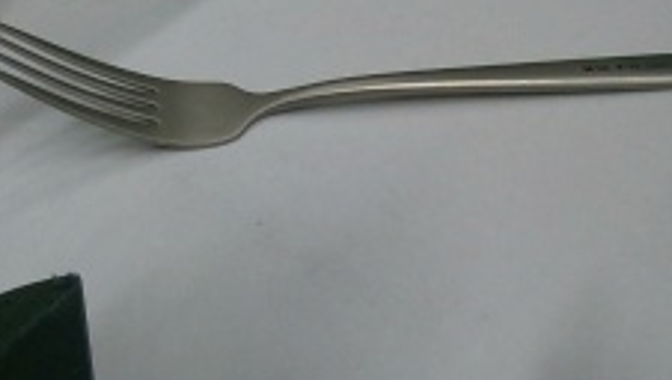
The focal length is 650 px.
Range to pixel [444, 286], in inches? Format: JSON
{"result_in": 5.7}

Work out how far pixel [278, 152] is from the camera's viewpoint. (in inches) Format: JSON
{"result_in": 6.6}

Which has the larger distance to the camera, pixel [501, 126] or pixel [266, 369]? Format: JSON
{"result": "pixel [501, 126]"}

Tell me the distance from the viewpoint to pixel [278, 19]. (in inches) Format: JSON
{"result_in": 8.0}

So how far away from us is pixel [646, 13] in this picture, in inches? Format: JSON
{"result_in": 8.5}

